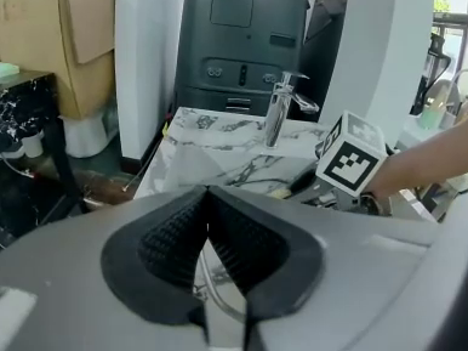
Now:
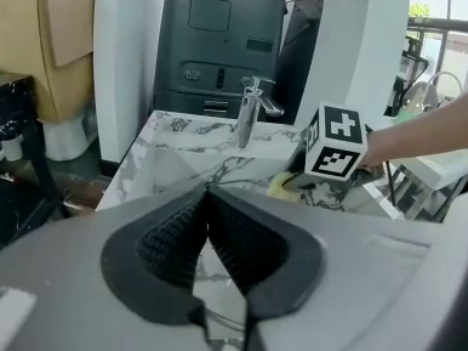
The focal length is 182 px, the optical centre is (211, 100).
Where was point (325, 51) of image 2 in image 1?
[351, 47]
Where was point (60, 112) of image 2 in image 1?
[81, 109]
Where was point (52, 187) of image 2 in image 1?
[72, 184]
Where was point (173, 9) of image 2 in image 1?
[194, 4]
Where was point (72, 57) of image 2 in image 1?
[94, 54]
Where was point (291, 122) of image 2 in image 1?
[316, 120]
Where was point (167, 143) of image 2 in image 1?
[194, 141]
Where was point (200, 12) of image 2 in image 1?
[222, 8]
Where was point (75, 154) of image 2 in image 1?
[95, 151]
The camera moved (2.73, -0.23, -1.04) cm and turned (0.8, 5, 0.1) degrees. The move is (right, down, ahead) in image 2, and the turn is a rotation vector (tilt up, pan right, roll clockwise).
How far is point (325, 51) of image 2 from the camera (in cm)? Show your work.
Same point in image 1: (351, 47)
Lens distortion: too large to triangulate
Estimated depth ≈ 59.4 cm
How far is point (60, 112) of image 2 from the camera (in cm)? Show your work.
Same point in image 1: (81, 109)
Lens distortion: too large to triangulate
Estimated depth ≈ 53.8 cm
